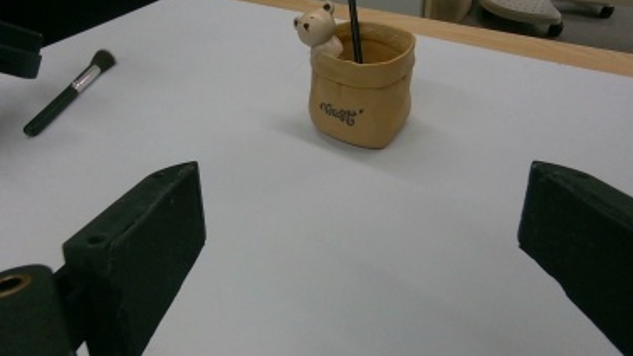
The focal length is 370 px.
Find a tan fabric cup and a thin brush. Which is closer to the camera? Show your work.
Tan fabric cup: at (360, 94), depth ≈ 26.0 cm
Thin brush: at (103, 62), depth ≈ 43.5 cm
Compare the depths: 26.0 < 43.5
Closer to the camera: tan fabric cup
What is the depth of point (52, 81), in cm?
43.1
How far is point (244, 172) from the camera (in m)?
0.287
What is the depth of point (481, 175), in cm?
26.3
